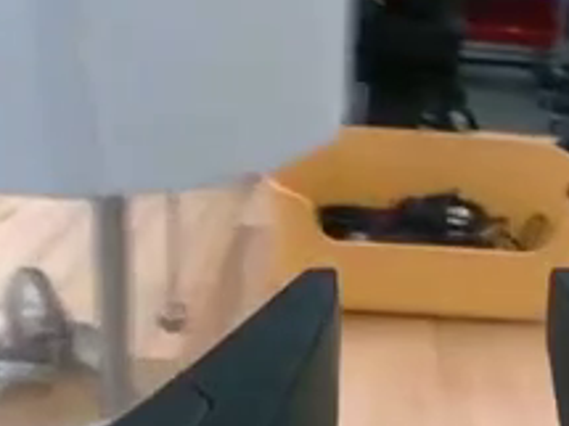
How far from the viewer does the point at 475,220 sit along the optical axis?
23.28 inches

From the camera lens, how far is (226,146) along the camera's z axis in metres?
0.236

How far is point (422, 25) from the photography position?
687 mm

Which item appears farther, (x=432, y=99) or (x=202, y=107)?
(x=432, y=99)

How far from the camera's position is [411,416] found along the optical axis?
17.01 inches

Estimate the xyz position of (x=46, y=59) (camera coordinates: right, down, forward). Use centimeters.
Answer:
(-5.7, -3.8, 21.3)

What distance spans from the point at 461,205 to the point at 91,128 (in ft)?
1.360

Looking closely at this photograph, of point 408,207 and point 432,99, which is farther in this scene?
point 432,99

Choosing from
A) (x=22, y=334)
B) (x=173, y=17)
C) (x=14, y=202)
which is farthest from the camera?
(x=14, y=202)

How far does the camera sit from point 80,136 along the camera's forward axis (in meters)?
0.222

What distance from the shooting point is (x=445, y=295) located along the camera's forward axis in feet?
1.672

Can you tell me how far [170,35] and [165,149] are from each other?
0.030 m

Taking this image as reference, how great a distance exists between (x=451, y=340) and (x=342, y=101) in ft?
0.870

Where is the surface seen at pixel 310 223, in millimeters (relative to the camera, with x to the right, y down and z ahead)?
(16, 6, 497)

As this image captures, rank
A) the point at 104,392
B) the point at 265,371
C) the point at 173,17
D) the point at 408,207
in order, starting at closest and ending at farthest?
the point at 265,371, the point at 173,17, the point at 104,392, the point at 408,207

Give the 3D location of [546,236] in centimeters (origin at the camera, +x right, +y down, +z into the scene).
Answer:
(18.0, 1.6, 57.6)

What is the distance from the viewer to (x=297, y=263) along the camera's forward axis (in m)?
0.509

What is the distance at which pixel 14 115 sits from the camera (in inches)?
8.70

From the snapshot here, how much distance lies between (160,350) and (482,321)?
0.195 meters

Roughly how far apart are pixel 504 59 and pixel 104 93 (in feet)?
15.785

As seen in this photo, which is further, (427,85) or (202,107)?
(427,85)

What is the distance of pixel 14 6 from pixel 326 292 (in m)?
0.143

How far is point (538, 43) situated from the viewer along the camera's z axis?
15.413 feet
